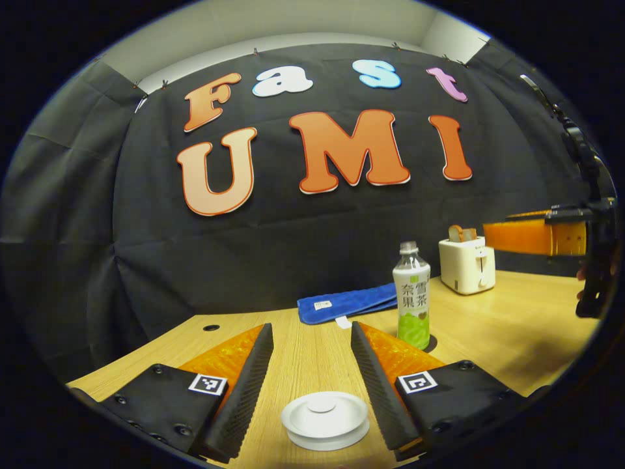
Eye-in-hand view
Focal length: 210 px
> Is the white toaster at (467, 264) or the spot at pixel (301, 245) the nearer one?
white toaster at (467, 264)
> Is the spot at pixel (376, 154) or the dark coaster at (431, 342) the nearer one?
dark coaster at (431, 342)
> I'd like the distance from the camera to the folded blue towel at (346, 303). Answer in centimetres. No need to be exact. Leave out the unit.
58
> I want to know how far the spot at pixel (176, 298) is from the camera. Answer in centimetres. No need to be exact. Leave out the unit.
66
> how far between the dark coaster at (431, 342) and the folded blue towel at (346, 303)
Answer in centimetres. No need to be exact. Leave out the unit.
31
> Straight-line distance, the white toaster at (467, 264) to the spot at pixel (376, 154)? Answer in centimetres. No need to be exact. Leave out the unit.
47
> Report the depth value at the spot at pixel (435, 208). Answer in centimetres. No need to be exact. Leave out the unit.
62
